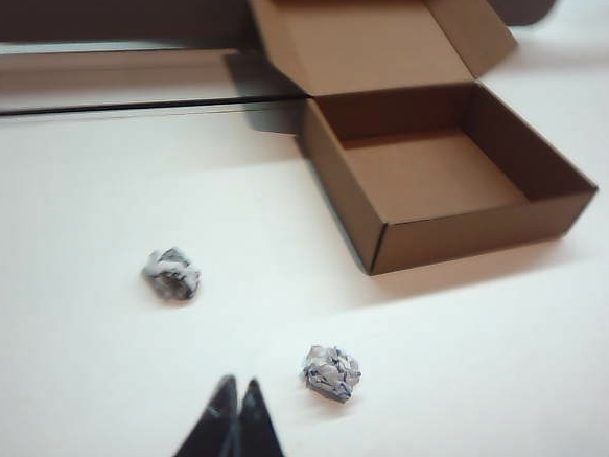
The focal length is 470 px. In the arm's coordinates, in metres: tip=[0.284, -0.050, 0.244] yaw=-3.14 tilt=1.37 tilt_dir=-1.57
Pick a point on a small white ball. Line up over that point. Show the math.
Small white ball: at (331, 371)
Where the gripper would land: below the picture
Gap right in the picture ≈ 0.041 m
Gap up in the picture ≈ 0.118 m
Picture right, in the arm's axes = (cos(yaw), sin(yaw)) = (cos(-3.14), sin(-3.14)) = (-1.000, -0.002)
Picture up, in the arm's axes = (-sin(yaw), cos(yaw)) = (0.002, -1.000)
Move = gap right · picture right + gap up · picture up = 0.041 · (-1.000, -0.002) + 0.118 · (0.002, -1.000) = (-0.041, -0.118) m
Target = tip + move = (0.284, -0.050) + (-0.041, -0.118) = (0.243, -0.168) m
Distance to move = √((-0.041)² + (-0.118)²) = 0.125 m
Lined up before moving (within 0.02 m)? 0.125 ≥ 0.02, so no
